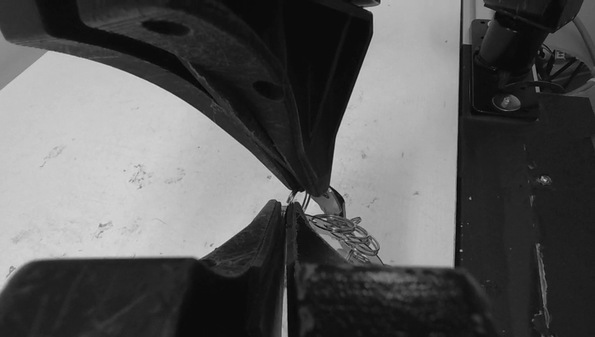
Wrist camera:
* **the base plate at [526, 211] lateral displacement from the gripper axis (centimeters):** 22.3 to the right
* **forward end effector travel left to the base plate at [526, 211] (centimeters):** 7.2
